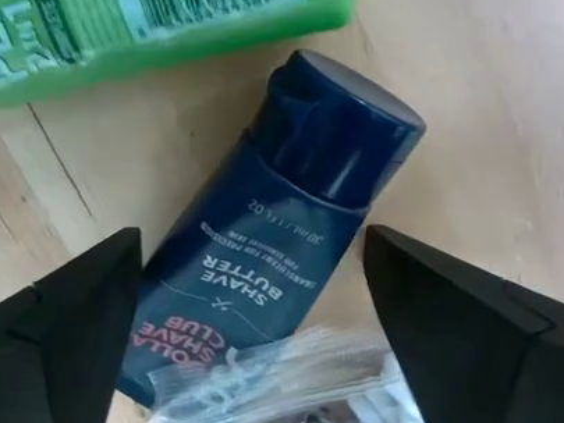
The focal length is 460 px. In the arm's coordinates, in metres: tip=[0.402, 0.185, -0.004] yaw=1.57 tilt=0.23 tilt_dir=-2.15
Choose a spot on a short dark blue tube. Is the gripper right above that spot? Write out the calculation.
Short dark blue tube: at (277, 233)
Where the gripper would land: (263, 252)
Error right in the image ≈ 0.005 m
Error up in the image ≈ 0.014 m
Image right, in the arm's axes = (cos(yaw), sin(yaw)) = (cos(1.57), sin(1.57)) = (0.001, 1.000)
Image up, in the arm's axes = (-sin(yaw), cos(yaw)) = (-1.000, 0.001)
Move = error right × image right + error up × image up = 0.005 × (0.001, 1.000) + 0.014 × (-1.000, 0.001) = (-0.014, 0.005) m
Target = tip + move = (0.402, 0.185) + (-0.014, 0.005) = (0.388, 0.190) m
Length of the move = √((-0.014)² + 0.005²) = 0.015 m
Lined up (within 0.02 m)? 0.015 < 0.02, so yes
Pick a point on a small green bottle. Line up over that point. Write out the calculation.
Small green bottle: at (112, 2)
Where the gripper would land: (263, 252)
Error right in the image ≈ -0.023 m
Error up in the image ≈ 0.054 m
Image right, in the arm's axes = (cos(yaw), sin(yaw)) = (cos(1.57), sin(1.57)) = (0.001, 1.000)
Image up, in the arm's axes = (-sin(yaw), cos(yaw)) = (-1.000, 0.001)
Move = error right × image right + error up × image up = -0.023 × (0.001, 1.000) + 0.054 × (-1.000, 0.001) = (-0.054, -0.023) m
Target = tip + move = (0.402, 0.185) + (-0.054, -0.023) = (0.348, 0.162) m
Length of the move = √((-0.054)² + (-0.023)²) = 0.059 m
Lined up already (within 0.02 m)? 0.059 ≥ 0.02, so no
